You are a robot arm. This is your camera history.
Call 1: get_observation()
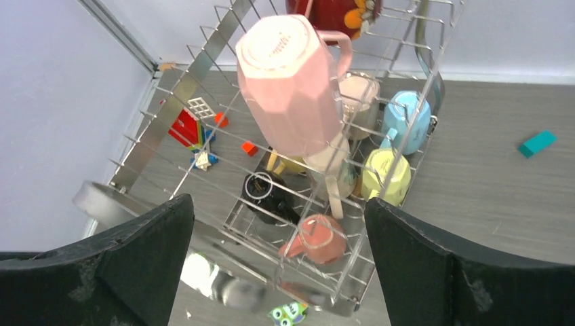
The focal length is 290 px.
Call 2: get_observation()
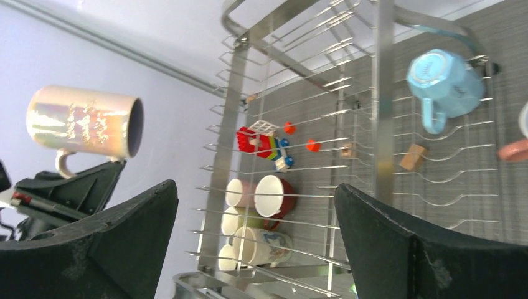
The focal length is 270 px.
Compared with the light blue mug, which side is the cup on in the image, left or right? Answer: Left.
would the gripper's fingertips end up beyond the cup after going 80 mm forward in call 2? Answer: No.
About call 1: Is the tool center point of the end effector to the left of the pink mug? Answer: Yes.
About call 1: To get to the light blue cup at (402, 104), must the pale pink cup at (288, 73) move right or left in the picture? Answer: Right.
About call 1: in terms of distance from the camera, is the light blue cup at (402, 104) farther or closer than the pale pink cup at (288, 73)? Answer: Farther.
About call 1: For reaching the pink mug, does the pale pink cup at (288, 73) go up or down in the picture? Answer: Down.
